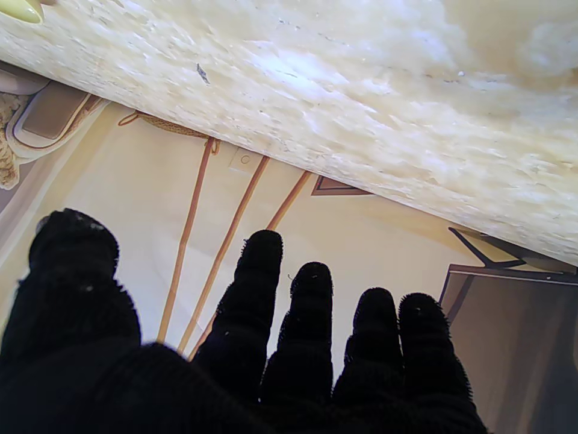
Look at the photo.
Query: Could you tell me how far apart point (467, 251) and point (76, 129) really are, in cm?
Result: 66.6 cm
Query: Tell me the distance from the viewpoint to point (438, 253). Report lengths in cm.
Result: 46.3 cm
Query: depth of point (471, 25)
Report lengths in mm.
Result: 127 mm
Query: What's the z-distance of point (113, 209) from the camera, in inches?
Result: 21.2 in
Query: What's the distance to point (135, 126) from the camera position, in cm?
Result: 57.2 cm
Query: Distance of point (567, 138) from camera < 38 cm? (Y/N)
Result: Y
